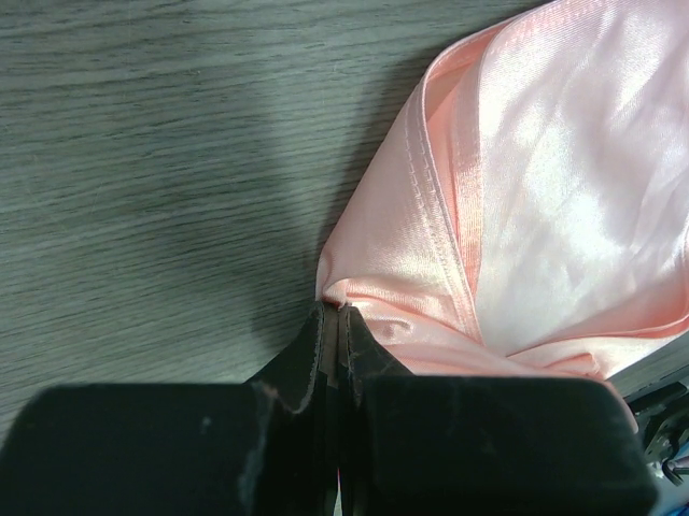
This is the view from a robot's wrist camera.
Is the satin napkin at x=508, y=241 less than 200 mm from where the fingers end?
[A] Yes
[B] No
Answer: [A] Yes
